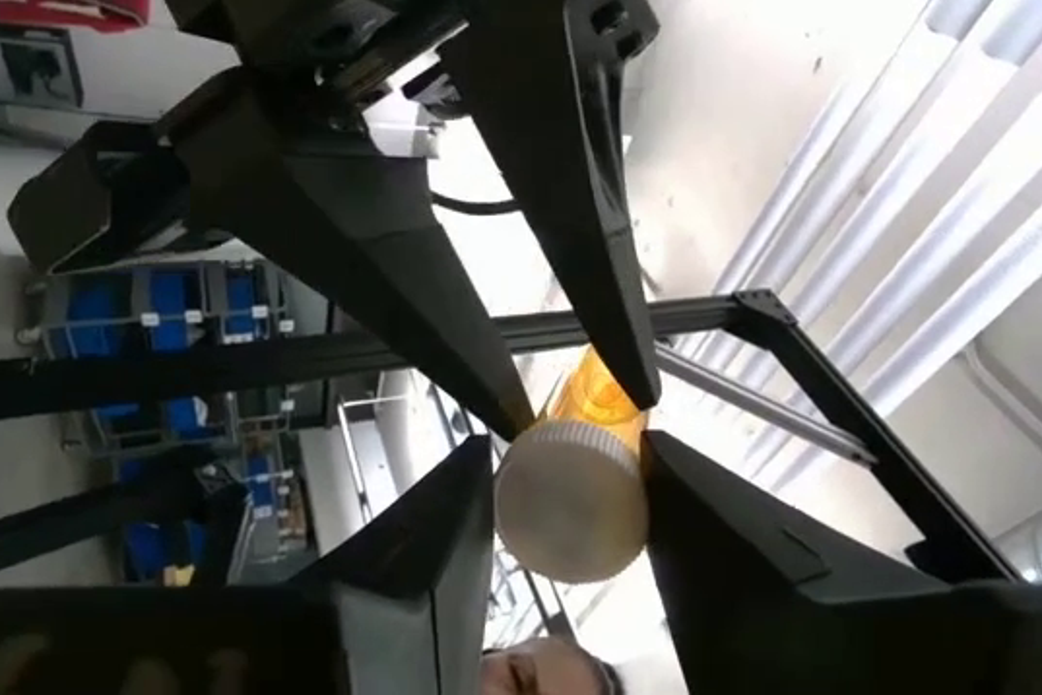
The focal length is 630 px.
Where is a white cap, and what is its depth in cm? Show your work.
Position in the image: (571, 499)
Endpoints: (571, 422), (571, 581)
Span in pixels = 581 - 422 = 159 px
Real span ~ 2.5 cm
Depth = focal length * real span / span in pixels = 630 * 2.5 / 159 = 9.9 cm
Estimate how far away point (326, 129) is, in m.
0.131
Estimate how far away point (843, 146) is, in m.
1.413
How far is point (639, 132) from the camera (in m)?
2.469
